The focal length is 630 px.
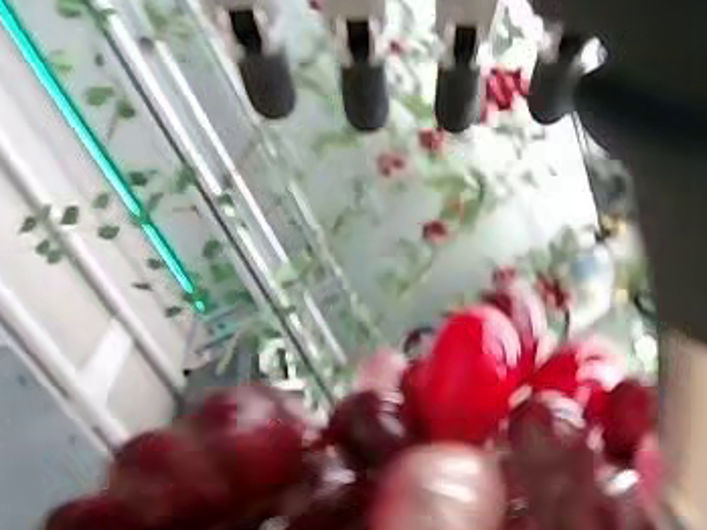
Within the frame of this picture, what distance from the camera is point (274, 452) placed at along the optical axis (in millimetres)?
117

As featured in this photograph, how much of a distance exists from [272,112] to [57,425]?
0.662 metres

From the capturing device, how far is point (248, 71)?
0.553ft

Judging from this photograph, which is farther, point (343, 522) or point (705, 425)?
point (343, 522)

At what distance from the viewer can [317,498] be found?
0.372ft

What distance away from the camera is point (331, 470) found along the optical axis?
0.117 m

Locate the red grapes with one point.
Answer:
(452, 494)

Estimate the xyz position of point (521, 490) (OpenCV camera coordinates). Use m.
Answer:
(0.028, 0.038, 0.101)

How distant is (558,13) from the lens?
63mm

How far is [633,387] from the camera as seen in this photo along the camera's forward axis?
0.113m

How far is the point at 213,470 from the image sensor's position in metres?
0.113

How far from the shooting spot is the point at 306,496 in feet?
0.374

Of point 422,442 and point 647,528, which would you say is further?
point 422,442

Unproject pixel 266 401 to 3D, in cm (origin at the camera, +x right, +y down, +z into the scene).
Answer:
(-1.7, 2.7, 12.4)

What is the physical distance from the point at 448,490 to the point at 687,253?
0.061 metres

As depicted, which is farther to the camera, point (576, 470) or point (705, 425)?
point (576, 470)

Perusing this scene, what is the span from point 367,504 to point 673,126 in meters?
0.084

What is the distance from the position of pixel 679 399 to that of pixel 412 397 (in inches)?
2.43
